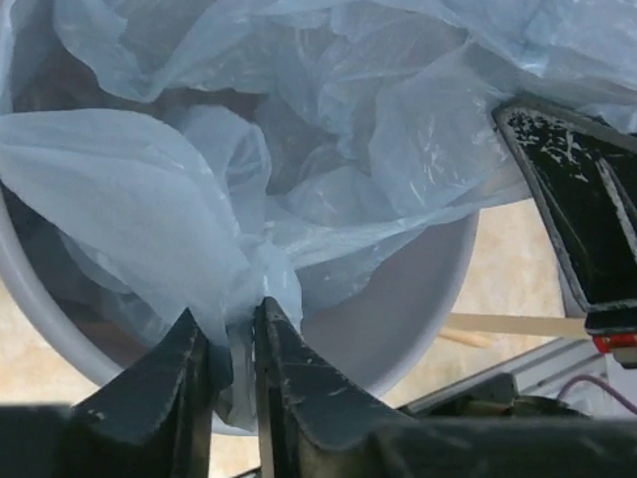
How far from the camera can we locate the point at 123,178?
0.14m

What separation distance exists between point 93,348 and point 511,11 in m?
0.17

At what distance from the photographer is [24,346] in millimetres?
401

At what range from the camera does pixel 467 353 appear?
2.332 feet

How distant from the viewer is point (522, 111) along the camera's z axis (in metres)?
0.20

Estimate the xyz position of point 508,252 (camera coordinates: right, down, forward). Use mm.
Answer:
(243, 17, 778)

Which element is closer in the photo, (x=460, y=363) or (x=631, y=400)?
(x=460, y=363)

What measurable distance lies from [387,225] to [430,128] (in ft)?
0.13

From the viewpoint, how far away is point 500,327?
1.757ft

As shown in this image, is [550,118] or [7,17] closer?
[7,17]

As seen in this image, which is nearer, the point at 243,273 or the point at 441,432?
the point at 441,432

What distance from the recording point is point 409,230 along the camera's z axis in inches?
8.68

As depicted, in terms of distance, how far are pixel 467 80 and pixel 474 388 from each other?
0.56m

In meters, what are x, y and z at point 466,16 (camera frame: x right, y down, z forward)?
(0.047, -0.073, 0.191)

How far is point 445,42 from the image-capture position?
0.658ft

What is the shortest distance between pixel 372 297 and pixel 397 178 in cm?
9.8

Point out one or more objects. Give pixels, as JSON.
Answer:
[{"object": "bag", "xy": [221, 110]}]

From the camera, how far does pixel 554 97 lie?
0.20m
